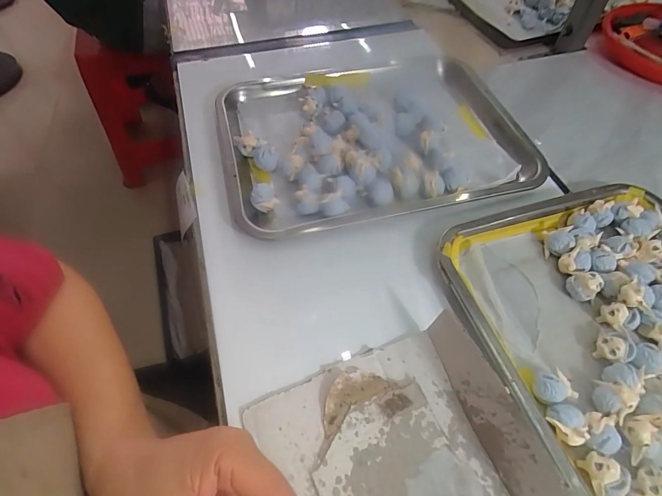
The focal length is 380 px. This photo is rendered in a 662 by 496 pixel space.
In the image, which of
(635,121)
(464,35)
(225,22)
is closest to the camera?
(635,121)

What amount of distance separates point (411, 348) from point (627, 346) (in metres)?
0.175

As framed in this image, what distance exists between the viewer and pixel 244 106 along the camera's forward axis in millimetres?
496

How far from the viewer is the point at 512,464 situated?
262mm

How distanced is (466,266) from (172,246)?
1048mm

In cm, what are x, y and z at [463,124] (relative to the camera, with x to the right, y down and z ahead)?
(16.6, -15.4, 47.5)

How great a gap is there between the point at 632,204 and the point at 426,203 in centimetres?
21.2

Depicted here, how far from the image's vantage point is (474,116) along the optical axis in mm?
488

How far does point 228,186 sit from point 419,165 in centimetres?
21.1

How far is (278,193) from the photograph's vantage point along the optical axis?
0.405 metres

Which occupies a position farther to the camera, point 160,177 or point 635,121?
point 160,177

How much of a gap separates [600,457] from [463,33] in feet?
2.143

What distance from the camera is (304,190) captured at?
395 millimetres

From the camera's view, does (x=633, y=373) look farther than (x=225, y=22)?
No

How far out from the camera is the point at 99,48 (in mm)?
1232

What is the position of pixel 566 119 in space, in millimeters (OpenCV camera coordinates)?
(314, -171, 507)

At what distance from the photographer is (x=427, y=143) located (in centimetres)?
43.8

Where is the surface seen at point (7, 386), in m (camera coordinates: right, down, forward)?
(-0.176, 0.075, 0.207)

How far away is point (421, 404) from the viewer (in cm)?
29.6

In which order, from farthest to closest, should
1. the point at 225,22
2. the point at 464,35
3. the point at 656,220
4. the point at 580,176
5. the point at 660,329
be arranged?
1. the point at 225,22
2. the point at 464,35
3. the point at 580,176
4. the point at 656,220
5. the point at 660,329

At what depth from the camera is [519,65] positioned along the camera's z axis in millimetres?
583

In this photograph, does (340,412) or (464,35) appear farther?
(464,35)

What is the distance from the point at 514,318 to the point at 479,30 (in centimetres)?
53.5
